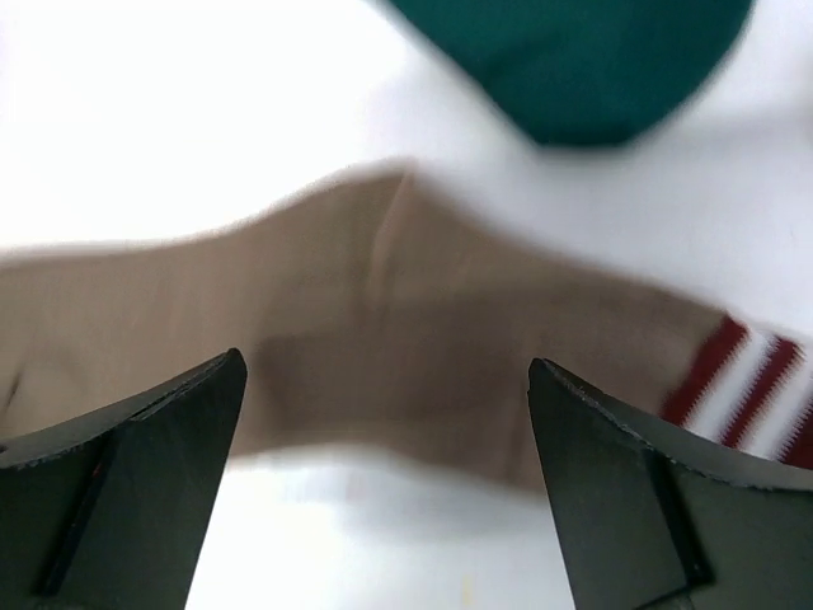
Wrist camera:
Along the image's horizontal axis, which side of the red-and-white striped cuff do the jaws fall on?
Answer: Left.
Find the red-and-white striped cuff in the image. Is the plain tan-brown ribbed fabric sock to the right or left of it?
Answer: Left.
